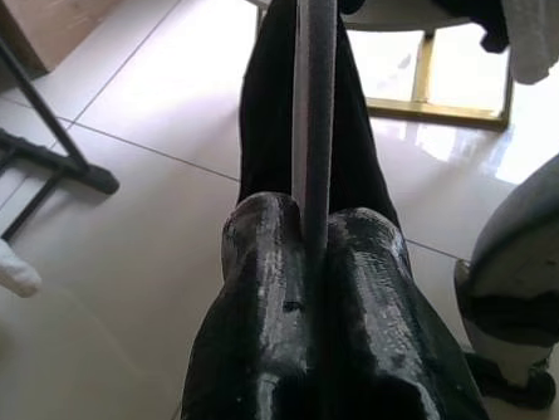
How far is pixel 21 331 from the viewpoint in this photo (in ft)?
2.780

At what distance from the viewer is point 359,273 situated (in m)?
0.072

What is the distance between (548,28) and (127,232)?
2.336ft

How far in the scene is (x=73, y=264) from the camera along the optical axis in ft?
2.910

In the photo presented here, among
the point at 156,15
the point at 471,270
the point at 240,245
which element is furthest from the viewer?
the point at 156,15

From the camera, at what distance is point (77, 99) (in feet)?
3.605

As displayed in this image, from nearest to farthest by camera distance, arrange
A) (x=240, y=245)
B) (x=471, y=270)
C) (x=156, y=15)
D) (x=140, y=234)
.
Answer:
(x=240, y=245) < (x=471, y=270) < (x=140, y=234) < (x=156, y=15)

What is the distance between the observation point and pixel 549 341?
494 mm

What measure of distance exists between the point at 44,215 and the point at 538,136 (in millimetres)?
956

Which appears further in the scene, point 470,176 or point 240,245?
point 470,176

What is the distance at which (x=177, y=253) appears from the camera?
2.867ft

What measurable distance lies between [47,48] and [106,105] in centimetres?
19.5

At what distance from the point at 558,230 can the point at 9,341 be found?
2.734 feet

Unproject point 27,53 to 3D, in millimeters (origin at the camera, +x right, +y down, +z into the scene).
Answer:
(-571, -352, 1092)

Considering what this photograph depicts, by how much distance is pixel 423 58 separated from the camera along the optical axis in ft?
3.610

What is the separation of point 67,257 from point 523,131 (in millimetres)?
890

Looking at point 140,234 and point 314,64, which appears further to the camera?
point 140,234

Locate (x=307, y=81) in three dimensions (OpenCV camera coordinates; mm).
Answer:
(5, -22, 87)

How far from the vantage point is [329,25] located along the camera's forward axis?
0.084 metres

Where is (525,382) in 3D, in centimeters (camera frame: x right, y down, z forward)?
(32.7, 23.0, 70.0)

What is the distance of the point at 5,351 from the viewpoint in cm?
83.8

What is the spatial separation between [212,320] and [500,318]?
1.623 ft
